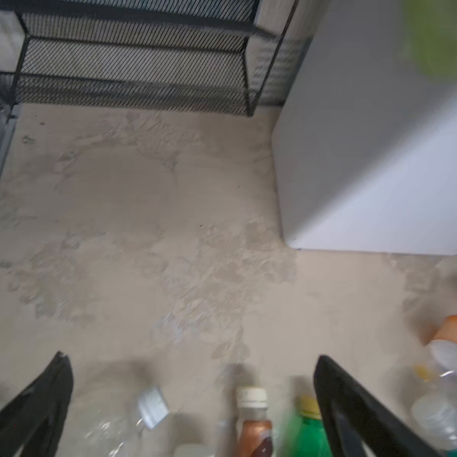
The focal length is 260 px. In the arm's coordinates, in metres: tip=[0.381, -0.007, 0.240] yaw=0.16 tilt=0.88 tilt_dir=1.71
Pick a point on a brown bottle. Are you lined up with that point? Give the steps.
Brown bottle: at (254, 441)
Going straight down, the gripper lands at: (185, 349)
Error right in the picture ≈ 0.066 m
Error up in the picture ≈ -0.075 m
Picture right, in the arm's axes = (cos(yaw), sin(yaw)) = (cos(0.16), sin(0.16)) = (0.987, 0.159)
Picture up, in the arm's axes = (-sin(yaw), cos(yaw)) = (-0.159, 0.987)
Move = error right · picture right + error up · picture up = 0.066 · (0.987, 0.159) + (-0.075) · (-0.159, 0.987) = (0.077, -0.064) m
New position = tip + move = (0.381, -0.007) + (0.077, -0.064) = (0.458, -0.071) m
Distance to move = √(0.077² + (-0.064)²) = 0.100 m
Lined up (within 0.02 m)? 0.100 ≥ 0.02, so no
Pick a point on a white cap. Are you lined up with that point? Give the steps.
White cap: at (150, 402)
Going straight down, the gripper lands at: (185, 349)
Error right in the picture ≈ -0.034 m
Error up in the picture ≈ -0.041 m
Picture right, in the arm's axes = (cos(yaw), sin(yaw)) = (cos(0.16), sin(0.16)) = (0.987, 0.159)
Picture up, in the arm's axes = (-sin(yaw), cos(yaw)) = (-0.159, 0.987)
Move = error right · picture right + error up · picture up = -0.034 · (0.987, 0.159) + (-0.041) · (-0.159, 0.987) = (-0.027, -0.046) m
New position = tip + move = (0.381, -0.007) + (-0.027, -0.046) = (0.354, -0.053) m
Distance to move = √((-0.027)² + (-0.046)²) = 0.053 m
Lined up (within 0.02 m)? 0.053 ≥ 0.02, so no
